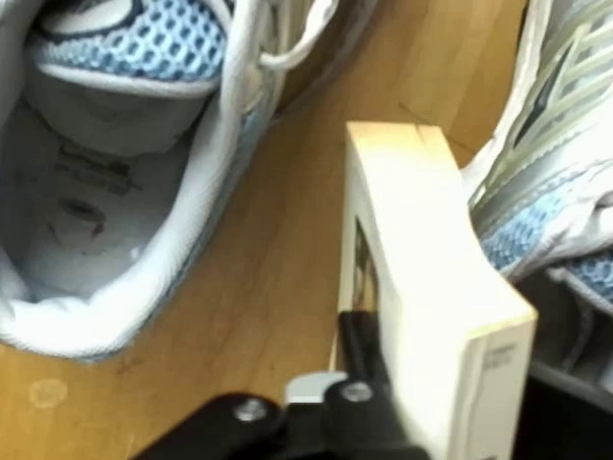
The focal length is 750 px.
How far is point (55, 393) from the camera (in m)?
0.322
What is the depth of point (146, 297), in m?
0.201
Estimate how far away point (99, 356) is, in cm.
19.7
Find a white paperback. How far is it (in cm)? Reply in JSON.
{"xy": [422, 262], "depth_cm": 13.2}
